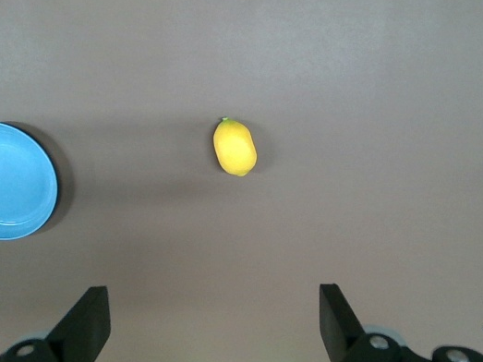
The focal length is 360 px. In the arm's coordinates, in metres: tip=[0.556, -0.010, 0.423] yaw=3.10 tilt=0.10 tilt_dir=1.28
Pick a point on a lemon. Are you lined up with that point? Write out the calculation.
Lemon: pixel (233, 139)
Going straight down, the gripper lands at: (234, 147)
Offset right in the picture ≈ -0.001 m
Offset up in the picture ≈ 0.012 m
Picture right, in the arm's axes = (cos(yaw), sin(yaw)) = (cos(3.10), sin(3.10)) = (-0.999, 0.042)
Picture up, in the arm's axes = (-sin(yaw), cos(yaw)) = (-0.042, -0.999)
Move = offset right × picture right + offset up × picture up = -0.001 × (-0.999, 0.042) + 0.012 × (-0.042, -0.999) = (0.000, -0.012) m
Goal = tip + move = (0.556, -0.010) + (0.000, -0.012) = (0.556, -0.022) m
Distance to move = √(0.000² + (-0.012)²) = 0.012 m
Lined up (within 0.02 m)? 0.012 < 0.02, so yes
